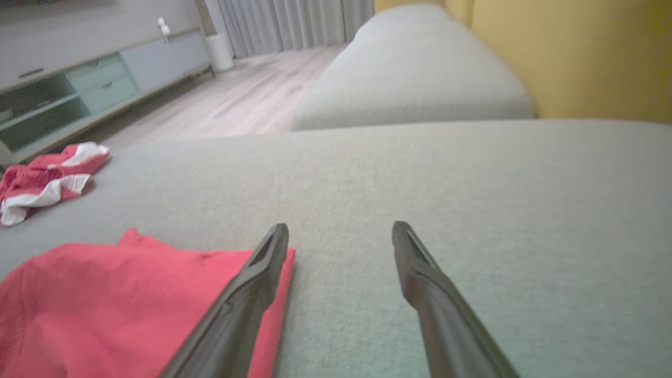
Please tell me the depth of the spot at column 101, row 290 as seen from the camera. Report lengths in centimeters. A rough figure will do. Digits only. 18
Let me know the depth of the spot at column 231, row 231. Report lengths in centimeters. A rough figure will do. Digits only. 25
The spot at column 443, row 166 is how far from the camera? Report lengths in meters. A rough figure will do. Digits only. 0.28
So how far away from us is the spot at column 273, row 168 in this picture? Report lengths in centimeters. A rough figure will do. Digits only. 33
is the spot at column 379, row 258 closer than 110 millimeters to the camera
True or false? False
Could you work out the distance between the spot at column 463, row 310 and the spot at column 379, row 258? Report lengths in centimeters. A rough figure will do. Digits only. 14
